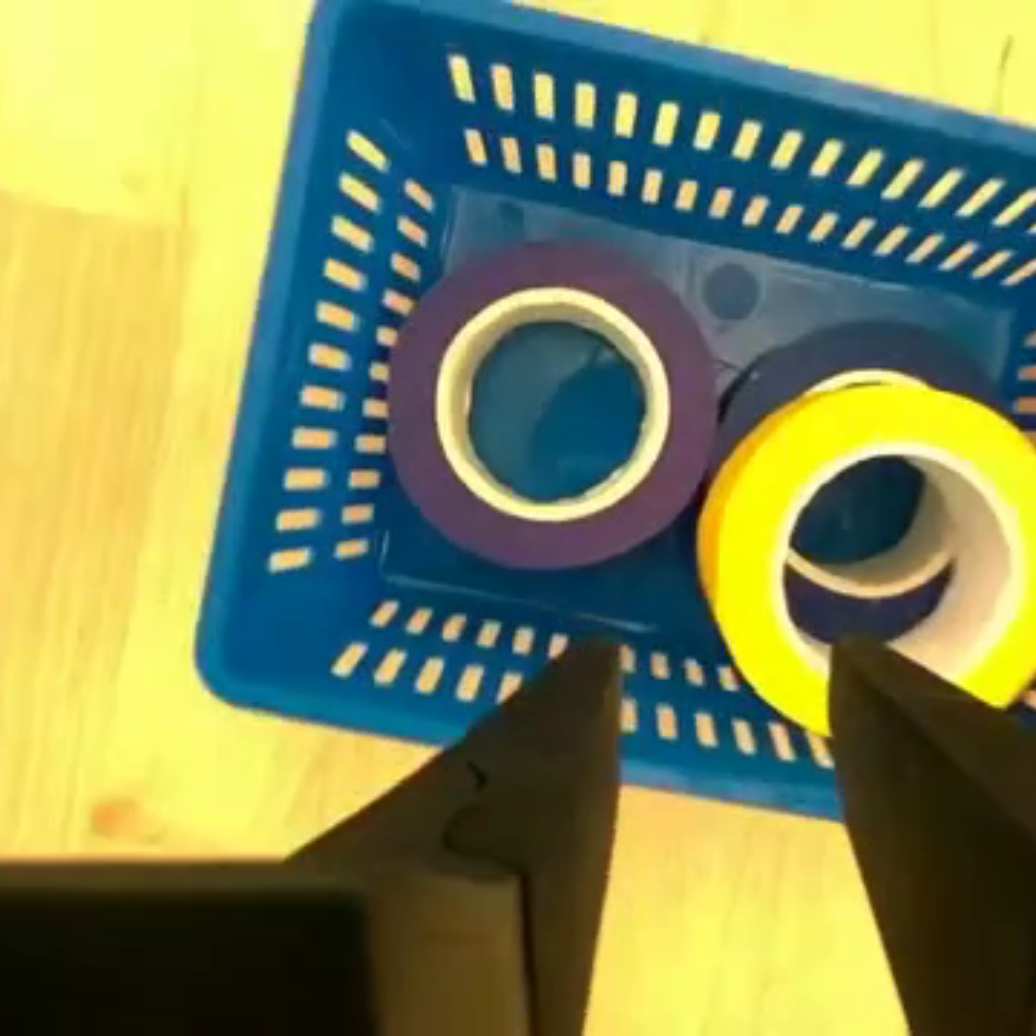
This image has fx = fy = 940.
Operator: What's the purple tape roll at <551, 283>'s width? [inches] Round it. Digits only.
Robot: 2
